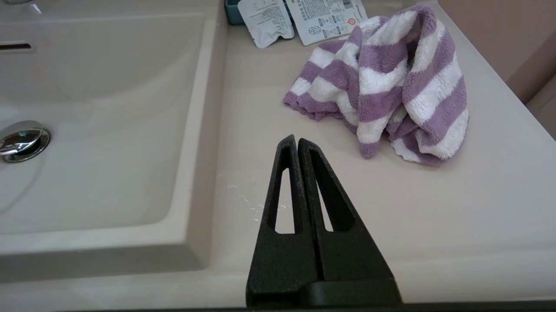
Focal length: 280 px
Comparing the counter at pixel 434,217 with the spot at 259,77, the nearer to the camera is the counter at pixel 434,217.
Comparing the towel at pixel 382,82 with the spot at 216,55, the nearer to the camera is the towel at pixel 382,82.
Comparing the spot at 492,181 with the spot at 46,59, the nearer to the camera is the spot at 492,181.
Comparing the spot at 60,71 with the spot at 379,73, the nearer to the camera is the spot at 379,73.
The spot at 243,235 is at a depth of 25.9 centimetres.
Measured point to point, the towel at pixel 382,82 and the spot at 259,77 are 17.6 centimetres apart.
Taking depth into account, the spot at 216,55 and the counter at pixel 434,217 are 30.7 centimetres apart.
A straight line from the spot at 46,59 to the spot at 243,235 would be 40.9 centimetres long.
